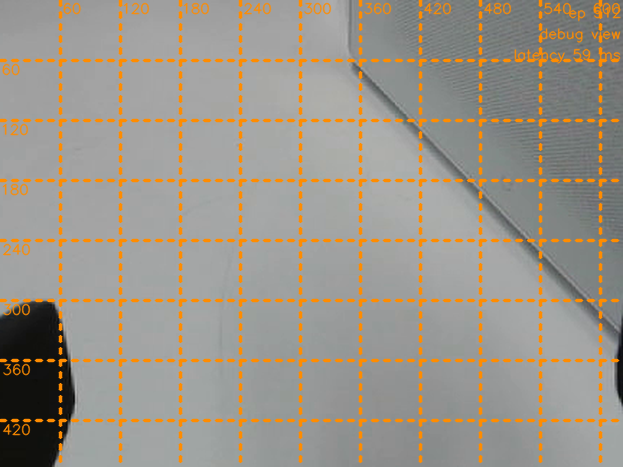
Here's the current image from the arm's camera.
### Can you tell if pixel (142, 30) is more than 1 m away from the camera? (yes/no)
no

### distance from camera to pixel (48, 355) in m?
0.117 m

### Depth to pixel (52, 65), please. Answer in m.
0.560 m

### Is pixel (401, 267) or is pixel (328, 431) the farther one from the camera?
pixel (401, 267)

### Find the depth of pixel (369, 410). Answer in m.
0.372 m

